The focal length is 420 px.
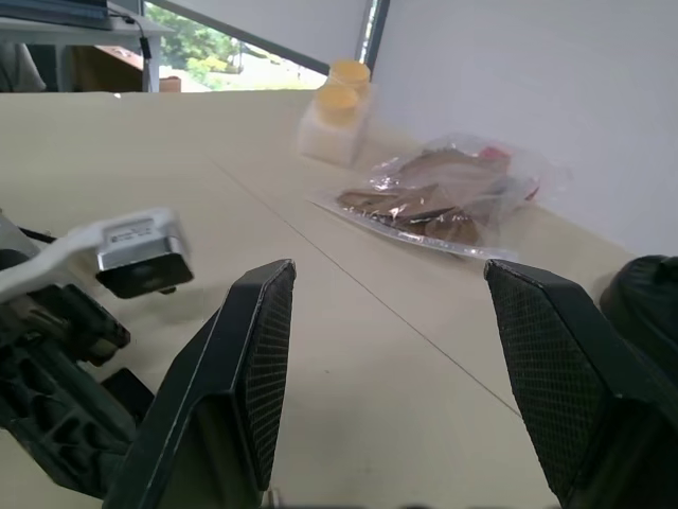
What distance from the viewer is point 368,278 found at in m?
0.394

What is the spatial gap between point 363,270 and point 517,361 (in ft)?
1.046

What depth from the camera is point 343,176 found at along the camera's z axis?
1.926 feet

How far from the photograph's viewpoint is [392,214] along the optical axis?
43.8 centimetres

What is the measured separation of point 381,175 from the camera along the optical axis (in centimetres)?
54.0

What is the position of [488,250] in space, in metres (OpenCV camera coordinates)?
(0.170, -0.004, 0.458)

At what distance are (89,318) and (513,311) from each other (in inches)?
6.86

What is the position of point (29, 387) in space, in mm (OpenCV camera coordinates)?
(-109, 48, 148)

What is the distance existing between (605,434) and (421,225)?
0.378 m

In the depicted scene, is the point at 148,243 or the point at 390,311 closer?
the point at 148,243

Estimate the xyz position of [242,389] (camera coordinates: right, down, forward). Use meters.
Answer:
(-0.013, 0.020, 0.061)

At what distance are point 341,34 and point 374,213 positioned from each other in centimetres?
70.8

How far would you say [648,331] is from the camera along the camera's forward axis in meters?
0.349

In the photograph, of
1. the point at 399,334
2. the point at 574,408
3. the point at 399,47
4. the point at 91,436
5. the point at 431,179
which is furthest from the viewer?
the point at 399,47

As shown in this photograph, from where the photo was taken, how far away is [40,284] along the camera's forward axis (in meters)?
0.173

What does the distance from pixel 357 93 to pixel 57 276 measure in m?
0.477

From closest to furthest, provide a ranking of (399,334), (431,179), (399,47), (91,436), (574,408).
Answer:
(574,408), (91,436), (399,334), (431,179), (399,47)

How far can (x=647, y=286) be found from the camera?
0.375m

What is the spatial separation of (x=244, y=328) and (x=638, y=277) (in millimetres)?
443

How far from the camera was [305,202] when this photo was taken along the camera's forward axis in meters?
0.496

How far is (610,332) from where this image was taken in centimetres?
6.6

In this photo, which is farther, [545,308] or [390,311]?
[390,311]

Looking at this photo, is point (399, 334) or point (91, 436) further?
point (399, 334)
